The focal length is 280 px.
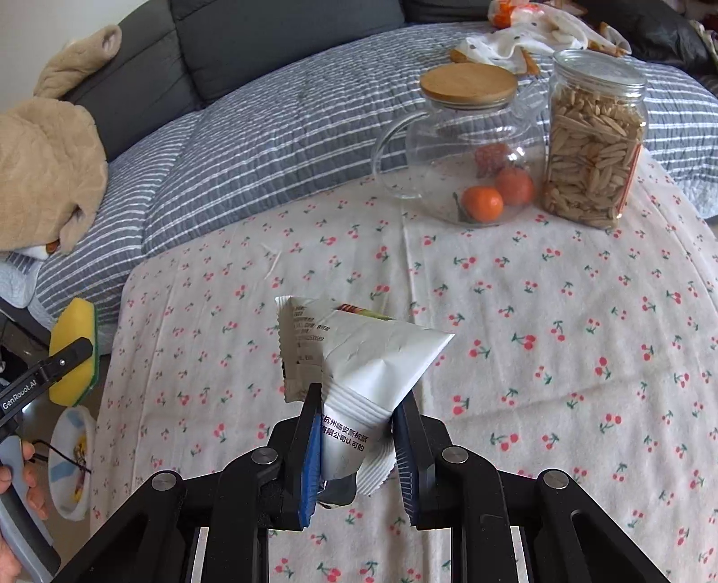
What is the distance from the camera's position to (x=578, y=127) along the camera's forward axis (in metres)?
0.189

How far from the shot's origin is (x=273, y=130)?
40.5cm

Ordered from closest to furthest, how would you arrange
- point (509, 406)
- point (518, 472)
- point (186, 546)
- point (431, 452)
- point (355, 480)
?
point (186, 546)
point (431, 452)
point (355, 480)
point (518, 472)
point (509, 406)

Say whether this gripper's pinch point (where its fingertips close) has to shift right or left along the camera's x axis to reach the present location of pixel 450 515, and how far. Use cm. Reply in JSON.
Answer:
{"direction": "right", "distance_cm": 2.0}

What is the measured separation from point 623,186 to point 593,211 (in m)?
0.041

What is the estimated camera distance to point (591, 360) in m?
0.194

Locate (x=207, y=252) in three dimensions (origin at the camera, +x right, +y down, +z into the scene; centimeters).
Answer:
(-19.4, -6.3, 38.6)

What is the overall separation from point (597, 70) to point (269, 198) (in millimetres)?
386

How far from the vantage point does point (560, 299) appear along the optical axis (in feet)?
0.744

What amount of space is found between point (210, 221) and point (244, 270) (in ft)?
0.431

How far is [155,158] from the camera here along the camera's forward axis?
0.585 meters

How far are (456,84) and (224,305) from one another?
0.306m

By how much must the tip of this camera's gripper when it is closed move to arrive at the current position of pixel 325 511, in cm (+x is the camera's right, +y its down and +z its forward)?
(-2.6, 11.1, 6.9)

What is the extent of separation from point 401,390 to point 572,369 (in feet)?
0.547

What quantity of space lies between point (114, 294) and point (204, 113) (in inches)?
19.04

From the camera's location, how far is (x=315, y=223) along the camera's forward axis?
1.147ft

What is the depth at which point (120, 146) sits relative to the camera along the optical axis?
0.721 metres

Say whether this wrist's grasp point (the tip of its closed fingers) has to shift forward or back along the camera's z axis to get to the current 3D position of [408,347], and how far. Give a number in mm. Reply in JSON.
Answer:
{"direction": "back", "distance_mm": 21}

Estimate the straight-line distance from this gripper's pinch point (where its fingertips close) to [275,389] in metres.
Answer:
0.156

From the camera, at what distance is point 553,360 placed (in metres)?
0.205

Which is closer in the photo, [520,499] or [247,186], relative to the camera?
[520,499]

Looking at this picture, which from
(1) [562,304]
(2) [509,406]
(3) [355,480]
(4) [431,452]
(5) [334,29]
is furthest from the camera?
(5) [334,29]

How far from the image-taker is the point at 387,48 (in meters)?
0.496

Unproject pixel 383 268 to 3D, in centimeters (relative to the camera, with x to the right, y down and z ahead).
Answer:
(2.0, -3.0, 29.2)

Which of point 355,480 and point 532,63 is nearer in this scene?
point 355,480

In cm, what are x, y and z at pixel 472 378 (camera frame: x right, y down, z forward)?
(7.8, 5.3, 21.7)
